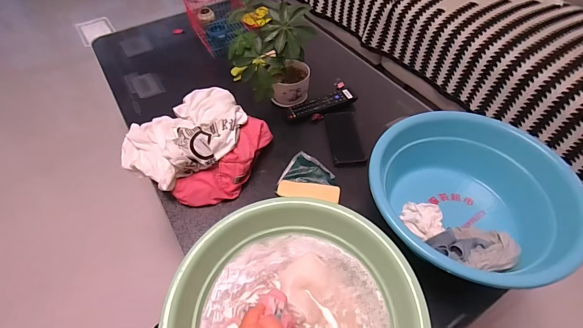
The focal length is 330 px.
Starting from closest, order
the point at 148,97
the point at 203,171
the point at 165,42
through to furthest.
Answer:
1. the point at 203,171
2. the point at 148,97
3. the point at 165,42

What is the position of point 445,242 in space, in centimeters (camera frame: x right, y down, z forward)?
(26.9, 13.6, 57.8)

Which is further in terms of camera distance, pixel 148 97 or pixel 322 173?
pixel 148 97

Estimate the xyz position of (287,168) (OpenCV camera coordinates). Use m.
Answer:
(-0.010, 0.009, 0.734)

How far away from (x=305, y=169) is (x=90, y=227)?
1.404 meters

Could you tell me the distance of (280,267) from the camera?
0.546 meters

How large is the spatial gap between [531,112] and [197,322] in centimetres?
116.1

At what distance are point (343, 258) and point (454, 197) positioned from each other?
30.2 centimetres

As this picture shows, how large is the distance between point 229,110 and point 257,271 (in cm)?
36.0

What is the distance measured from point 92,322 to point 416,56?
211.7 cm

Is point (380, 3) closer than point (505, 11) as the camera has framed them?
No

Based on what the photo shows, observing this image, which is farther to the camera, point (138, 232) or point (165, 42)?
point (138, 232)

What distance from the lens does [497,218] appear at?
0.641 meters

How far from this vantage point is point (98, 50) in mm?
1089

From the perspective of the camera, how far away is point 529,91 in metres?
1.052

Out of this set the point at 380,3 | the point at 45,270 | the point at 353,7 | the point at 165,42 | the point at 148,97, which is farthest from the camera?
the point at 45,270

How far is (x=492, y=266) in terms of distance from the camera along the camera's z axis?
553 mm

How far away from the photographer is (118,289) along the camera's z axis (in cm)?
188.2

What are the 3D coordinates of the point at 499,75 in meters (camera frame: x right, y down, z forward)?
(0.709, -0.302, 1.117)

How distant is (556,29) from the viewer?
1093 mm

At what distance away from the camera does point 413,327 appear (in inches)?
17.41

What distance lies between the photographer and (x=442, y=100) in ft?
4.418

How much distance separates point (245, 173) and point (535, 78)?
973 millimetres
